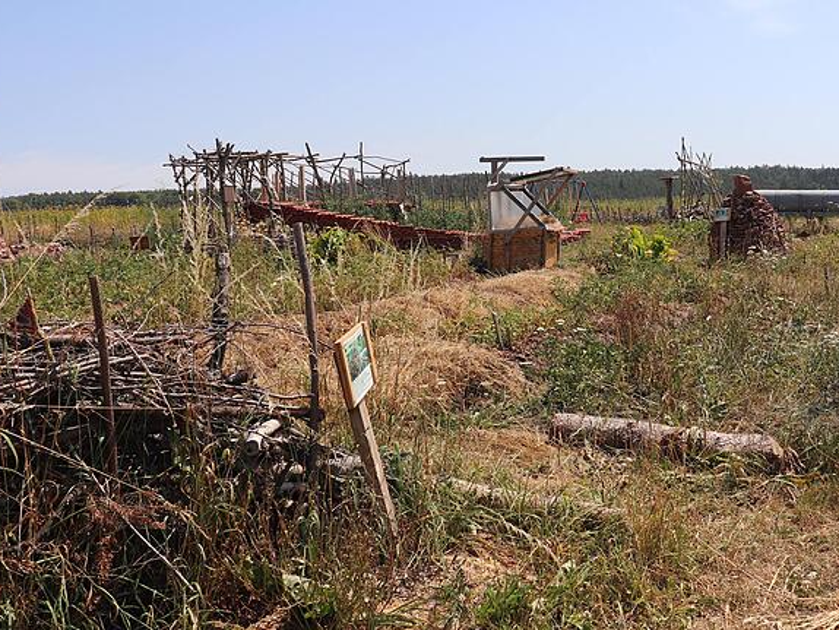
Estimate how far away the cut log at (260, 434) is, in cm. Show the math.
Endpoints: (276, 418), (247, 454)
True size ≈ 18.9 cm
Size in pixels = sqrt((276 - 247)^2 + (454 - 418)^2) = 46 px
Focal length ≈ 850 px
Depth = focal length * true size / size in pixels = 850 * 18.9 / 46 = 349.2 cm
